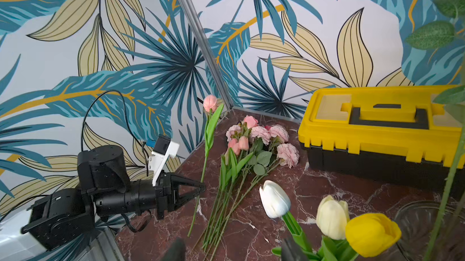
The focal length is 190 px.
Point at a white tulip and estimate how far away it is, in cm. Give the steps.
Position in the image: (275, 200)
Edges: (262, 204), (285, 192)
Size in the image = √((285 - 262)² + (204 - 192)²) = 26 px
Real size ≈ 3.3 cm
Distance = focal length · real size / size in the image = 190 · 3.3 / 26 = 24.1 cm
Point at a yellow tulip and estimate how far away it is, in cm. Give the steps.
Position in the image: (372, 233)
Edges: (351, 246), (390, 220)
Size in the image = √((390 - 351)² + (246 - 220)²) = 47 px
Real size ≈ 4.3 cm
Distance = focal length · real size / size in the image = 190 · 4.3 / 47 = 17.4 cm
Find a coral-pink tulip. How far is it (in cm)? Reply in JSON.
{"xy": [210, 101], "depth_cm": 45.6}
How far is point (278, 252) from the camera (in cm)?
39.3
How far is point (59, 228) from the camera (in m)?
0.31
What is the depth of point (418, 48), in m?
0.23
